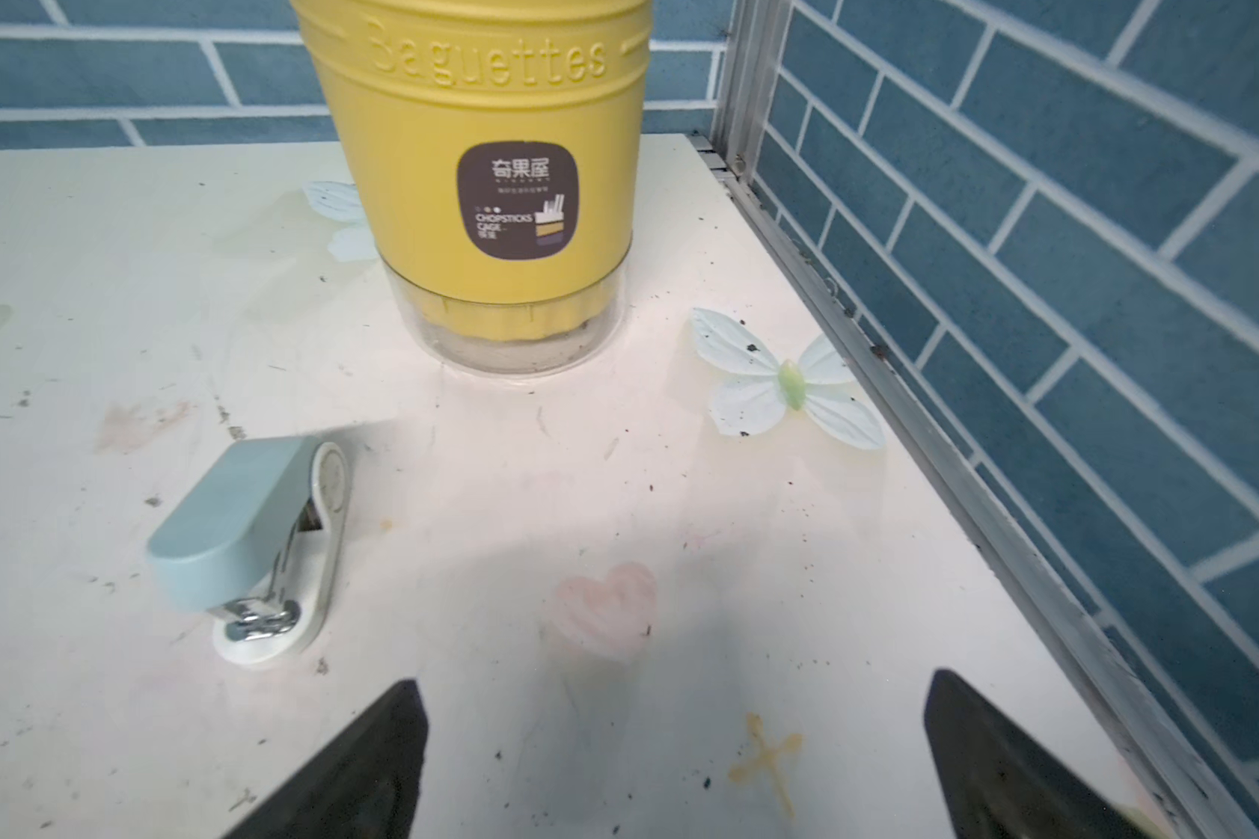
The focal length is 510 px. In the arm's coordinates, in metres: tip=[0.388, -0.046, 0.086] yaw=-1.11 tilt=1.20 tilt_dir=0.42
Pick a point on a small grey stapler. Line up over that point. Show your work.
Small grey stapler: pixel (244, 547)
Going straight down, the gripper lands at: (636, 769)
Error right in the picture ~ -0.107 m
Error up in the picture ~ 0.035 m
Picture right, in the arm's axes = (cos(yaw), sin(yaw)) = (cos(-1.11), sin(-1.11)) = (0.445, -0.896)
Picture up, in the arm's axes = (-sin(yaw), cos(yaw)) = (0.896, 0.445)
Move = error right * picture right + error up * picture up = -0.107 * (0.445, -0.896) + 0.035 * (0.896, 0.445) = (-0.016, 0.111) m
Target = tip + move = (0.388, -0.046) + (-0.016, 0.111) = (0.372, 0.065) m
Distance to move = sqrt((-0.016)**2 + 0.111**2) = 0.112 m
Lined up already (within 0.02 m)? 0.112 >= 0.02, so no
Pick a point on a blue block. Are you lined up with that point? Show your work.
Blue block: pixel (1106, 149)
Going straight down, the gripper lands at: (636, 769)
Error right in the picture ~ 0.185 m
Error up in the picture ~ 0.197 m
Picture right, in the arm's axes = (cos(yaw), sin(yaw)) = (cos(-1.11), sin(-1.11)) = (0.445, -0.896)
Picture up, in the arm's axes = (-sin(yaw), cos(yaw)) = (0.896, 0.445)
Move = error right * picture right + error up * picture up = 0.185 * (0.445, -0.896) + 0.197 * (0.896, 0.445) = (0.259, -0.078) m
Target = tip + move = (0.388, -0.046) + (0.259, -0.078) = (0.647, -0.124) m
Distance to move = sqrt(0.259**2 + (-0.078)**2) = 0.270 m
Lined up (within 0.02 m)? 0.270 >= 0.02, so no
